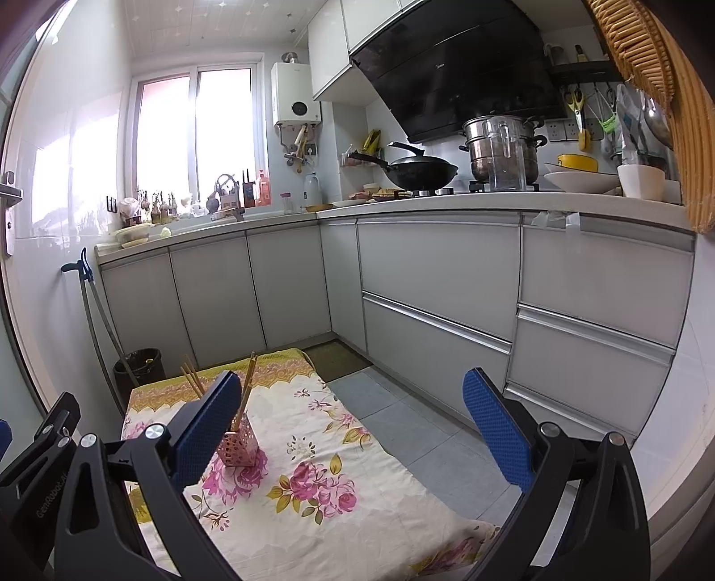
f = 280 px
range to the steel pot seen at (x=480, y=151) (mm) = 740
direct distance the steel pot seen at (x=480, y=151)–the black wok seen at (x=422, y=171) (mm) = 311
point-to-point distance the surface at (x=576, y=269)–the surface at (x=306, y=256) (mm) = 1255
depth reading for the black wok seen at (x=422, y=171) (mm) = 1021
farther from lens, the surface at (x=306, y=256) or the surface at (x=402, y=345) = surface at (x=306, y=256)
